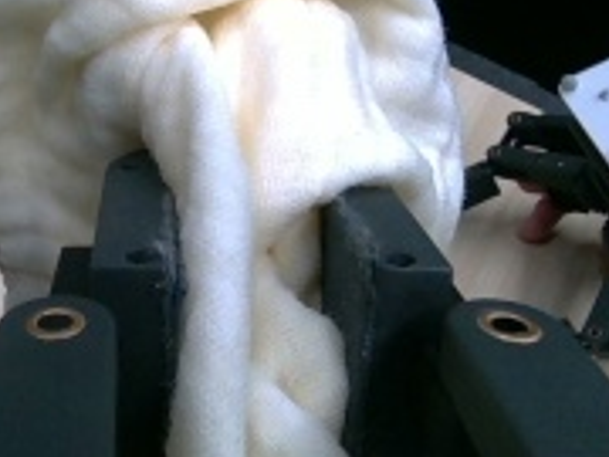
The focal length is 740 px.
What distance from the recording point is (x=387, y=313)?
82mm

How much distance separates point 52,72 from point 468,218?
1.209 ft

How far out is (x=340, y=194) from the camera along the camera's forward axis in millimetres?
95

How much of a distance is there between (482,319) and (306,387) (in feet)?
0.070

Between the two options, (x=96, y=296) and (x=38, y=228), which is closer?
(x=96, y=296)

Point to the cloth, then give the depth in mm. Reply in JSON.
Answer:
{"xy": [201, 76], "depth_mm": 88}

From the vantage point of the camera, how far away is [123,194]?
0.087 m

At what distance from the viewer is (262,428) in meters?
0.081

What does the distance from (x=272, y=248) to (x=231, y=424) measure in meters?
0.024

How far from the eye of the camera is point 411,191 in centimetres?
10.4

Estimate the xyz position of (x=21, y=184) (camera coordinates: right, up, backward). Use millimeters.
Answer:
(-45, 7, -112)

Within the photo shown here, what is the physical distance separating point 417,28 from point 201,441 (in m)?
0.072

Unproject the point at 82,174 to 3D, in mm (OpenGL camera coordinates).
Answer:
(-33, 8, -106)

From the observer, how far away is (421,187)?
106mm

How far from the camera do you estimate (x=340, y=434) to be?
0.291ft

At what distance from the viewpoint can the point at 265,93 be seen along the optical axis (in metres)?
0.094

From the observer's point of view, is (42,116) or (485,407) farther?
(42,116)

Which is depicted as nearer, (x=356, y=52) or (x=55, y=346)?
(x=55, y=346)
